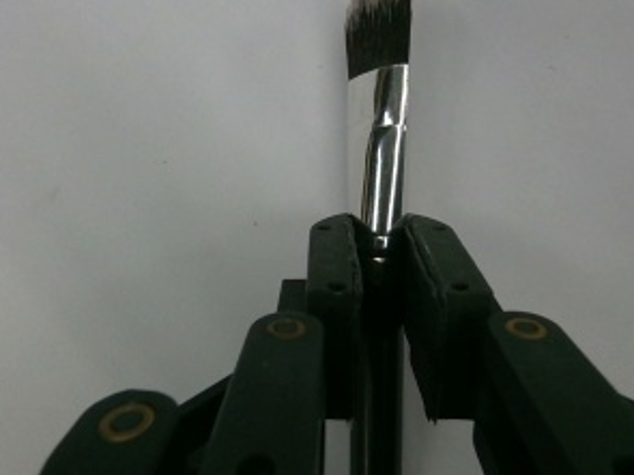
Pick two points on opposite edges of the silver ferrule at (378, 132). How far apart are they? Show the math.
Real size ~ 3.2 cm
Opposite edges: (378, 69), (378, 248)
Size in pixels = 248 - 69 = 179 px
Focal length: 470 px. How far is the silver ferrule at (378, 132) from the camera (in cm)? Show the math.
Distance = focal length * real size / size in pixels = 470 * 3.2 / 179 = 8.4 cm
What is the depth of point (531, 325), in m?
0.066
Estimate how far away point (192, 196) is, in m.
0.119
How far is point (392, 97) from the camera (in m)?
0.084
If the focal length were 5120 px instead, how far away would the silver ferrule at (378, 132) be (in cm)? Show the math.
Distance = focal length * real size / size in pixels = 5120 * 3.2 / 179 = 91.5 cm
